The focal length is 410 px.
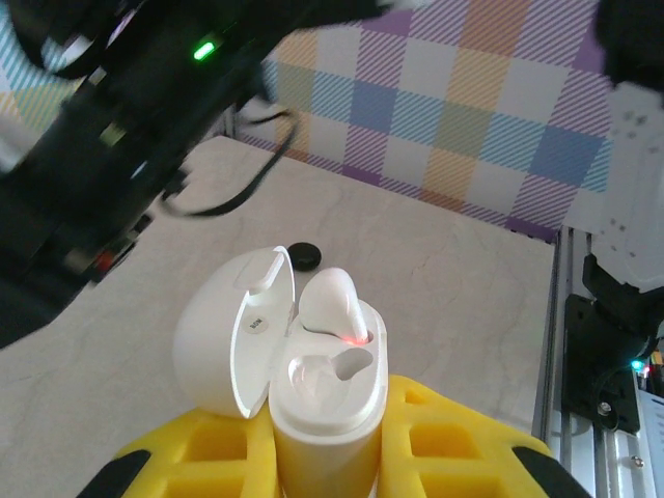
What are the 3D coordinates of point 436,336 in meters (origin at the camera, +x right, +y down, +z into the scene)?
(0.132, 0.103, 0.487)

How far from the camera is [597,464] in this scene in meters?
0.38

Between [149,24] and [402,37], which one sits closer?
[149,24]

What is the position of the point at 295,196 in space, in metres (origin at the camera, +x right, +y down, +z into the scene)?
(-0.055, -0.095, 0.720)

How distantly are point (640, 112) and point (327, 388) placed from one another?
32.8 cm

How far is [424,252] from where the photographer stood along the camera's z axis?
2.048 ft

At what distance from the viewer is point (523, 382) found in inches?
17.45

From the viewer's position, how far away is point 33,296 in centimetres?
17.6

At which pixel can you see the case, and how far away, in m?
(322,389), 0.071 m

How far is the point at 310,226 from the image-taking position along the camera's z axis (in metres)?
0.65

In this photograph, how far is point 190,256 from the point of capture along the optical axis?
559mm

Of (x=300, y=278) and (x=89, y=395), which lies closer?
(x=89, y=395)

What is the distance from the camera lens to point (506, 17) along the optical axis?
62.3 centimetres

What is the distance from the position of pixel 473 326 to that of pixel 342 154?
499 millimetres

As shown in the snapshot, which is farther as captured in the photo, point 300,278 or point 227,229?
point 227,229

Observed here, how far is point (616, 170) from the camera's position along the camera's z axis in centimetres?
32.7

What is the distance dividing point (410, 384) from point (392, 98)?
2.501 feet

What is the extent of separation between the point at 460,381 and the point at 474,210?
44.6 centimetres
